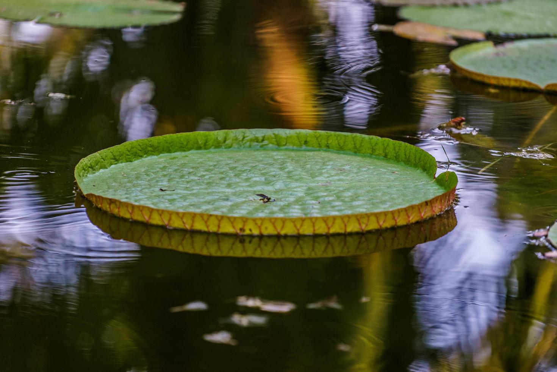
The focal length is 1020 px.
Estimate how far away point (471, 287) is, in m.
2.688
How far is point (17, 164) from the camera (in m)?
3.461
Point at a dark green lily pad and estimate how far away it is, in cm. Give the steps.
Pixel: (267, 182)
Endpoints: (78, 179), (454, 185)
Size in the image = sqrt((454 - 78)^2 + (185 - 179)^2) = 376 px
Actual size: about 116.4 cm
Depth = focal length * actual size / size in the image = 1020 * 116.4 / 376 = 315.8 cm
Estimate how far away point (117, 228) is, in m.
2.951
